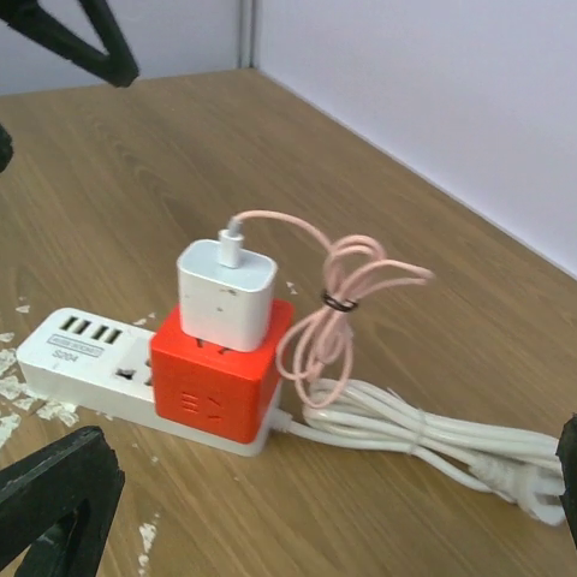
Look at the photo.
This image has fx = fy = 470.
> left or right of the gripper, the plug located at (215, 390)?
left
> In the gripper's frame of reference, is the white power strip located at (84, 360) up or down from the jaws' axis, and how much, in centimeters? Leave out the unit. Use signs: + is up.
-9.2
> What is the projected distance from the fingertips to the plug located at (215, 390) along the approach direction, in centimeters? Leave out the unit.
11.7
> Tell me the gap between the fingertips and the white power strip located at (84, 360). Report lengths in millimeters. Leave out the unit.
244
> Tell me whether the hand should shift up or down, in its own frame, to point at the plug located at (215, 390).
down
